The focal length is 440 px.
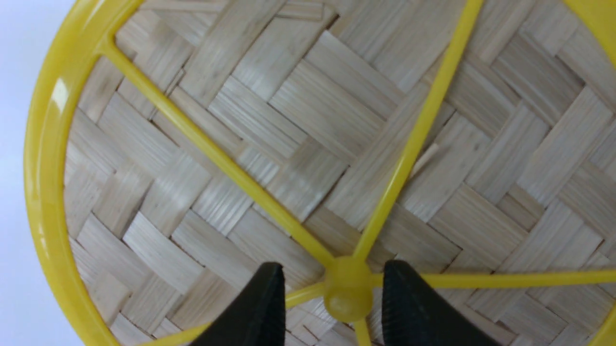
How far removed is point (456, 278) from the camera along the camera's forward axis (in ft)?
0.444

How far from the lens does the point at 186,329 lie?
0.150 meters

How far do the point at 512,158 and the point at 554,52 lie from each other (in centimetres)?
3.1

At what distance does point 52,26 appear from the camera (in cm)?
13.9

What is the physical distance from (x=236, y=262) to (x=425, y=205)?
0.061 meters

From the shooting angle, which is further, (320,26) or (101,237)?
(101,237)

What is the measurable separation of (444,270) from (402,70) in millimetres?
62

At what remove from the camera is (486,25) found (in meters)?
0.120

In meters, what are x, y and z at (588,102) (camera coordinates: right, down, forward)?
(0.078, -0.023, 0.127)

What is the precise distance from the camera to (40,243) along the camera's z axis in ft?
0.502

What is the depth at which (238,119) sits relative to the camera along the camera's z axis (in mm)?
125

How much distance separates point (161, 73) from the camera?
0.126 m

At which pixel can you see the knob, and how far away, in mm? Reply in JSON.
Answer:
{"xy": [348, 295], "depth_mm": 121}

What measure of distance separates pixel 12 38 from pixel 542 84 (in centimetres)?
16.5

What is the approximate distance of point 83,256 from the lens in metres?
0.153

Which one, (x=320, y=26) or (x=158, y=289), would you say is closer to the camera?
(x=320, y=26)

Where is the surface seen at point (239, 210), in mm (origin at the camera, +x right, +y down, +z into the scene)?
(-23, 9, 132)
